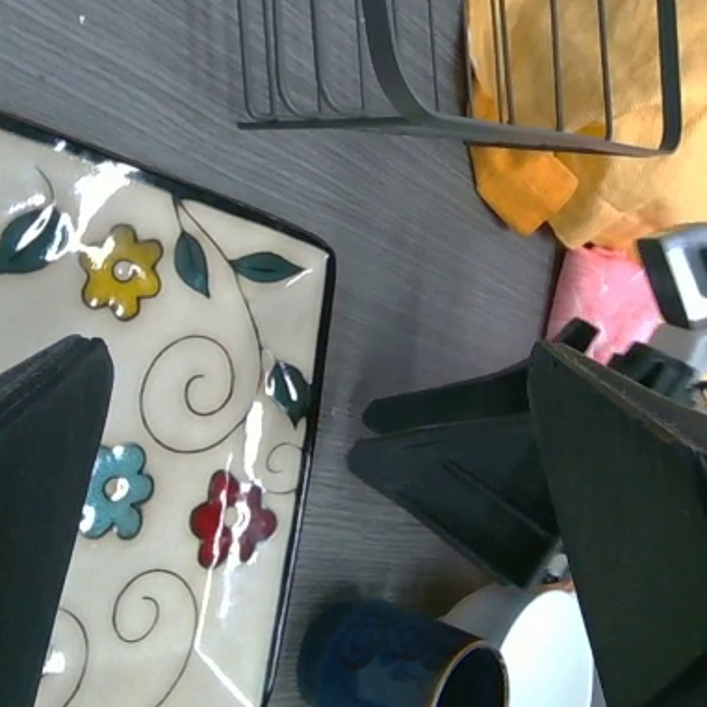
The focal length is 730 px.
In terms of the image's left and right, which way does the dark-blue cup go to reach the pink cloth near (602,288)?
right
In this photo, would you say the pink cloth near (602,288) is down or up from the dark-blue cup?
up
